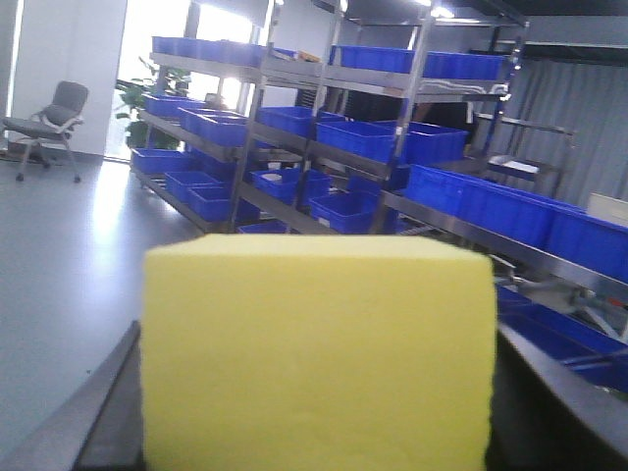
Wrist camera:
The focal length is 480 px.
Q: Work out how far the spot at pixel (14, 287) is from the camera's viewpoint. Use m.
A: around 2.380 m
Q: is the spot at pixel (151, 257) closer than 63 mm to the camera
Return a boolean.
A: false
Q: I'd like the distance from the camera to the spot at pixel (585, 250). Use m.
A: around 1.454 m
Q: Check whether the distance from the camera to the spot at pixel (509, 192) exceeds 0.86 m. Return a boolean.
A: true
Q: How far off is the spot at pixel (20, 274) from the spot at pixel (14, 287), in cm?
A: around 16.7 cm
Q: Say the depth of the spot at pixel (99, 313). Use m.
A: around 2.352 m
